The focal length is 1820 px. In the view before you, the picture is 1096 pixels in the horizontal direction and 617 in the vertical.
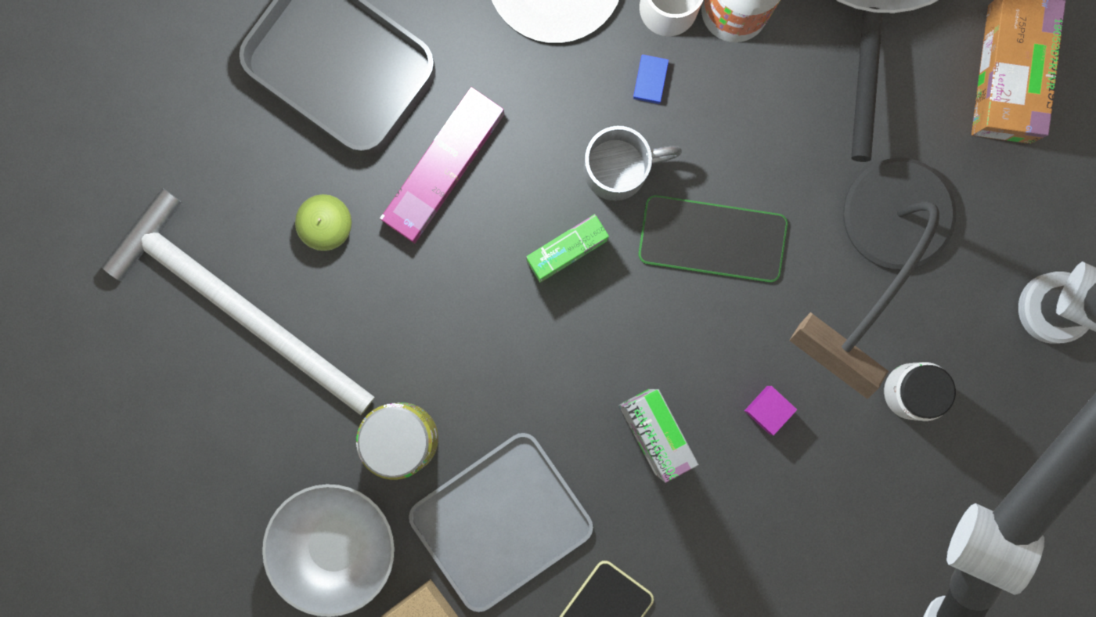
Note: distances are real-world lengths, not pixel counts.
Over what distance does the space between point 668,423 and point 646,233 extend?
0.27m

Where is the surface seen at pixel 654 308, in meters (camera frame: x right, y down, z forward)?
(0.119, 0.000, 2.029)

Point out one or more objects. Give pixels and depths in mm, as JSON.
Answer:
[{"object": "phone", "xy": [712, 239], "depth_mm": 2024}, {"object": "jar", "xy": [920, 391], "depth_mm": 1931}]

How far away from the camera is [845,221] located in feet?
6.63

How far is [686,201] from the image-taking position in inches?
79.74

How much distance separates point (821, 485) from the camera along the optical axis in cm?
202.1

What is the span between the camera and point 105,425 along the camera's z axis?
2022mm

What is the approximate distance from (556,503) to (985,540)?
560 millimetres

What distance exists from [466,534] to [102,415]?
0.42 m

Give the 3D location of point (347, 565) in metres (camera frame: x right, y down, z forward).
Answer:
(-0.222, 0.284, 2.012)

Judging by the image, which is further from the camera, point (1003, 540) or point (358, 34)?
point (358, 34)

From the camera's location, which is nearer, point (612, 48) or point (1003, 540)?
point (1003, 540)

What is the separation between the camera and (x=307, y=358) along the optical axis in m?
2.00

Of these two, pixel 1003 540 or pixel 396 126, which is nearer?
pixel 1003 540

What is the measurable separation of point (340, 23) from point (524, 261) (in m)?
0.34

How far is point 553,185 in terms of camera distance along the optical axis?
203.4cm

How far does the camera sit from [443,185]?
1997 mm

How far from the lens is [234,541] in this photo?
2.02m
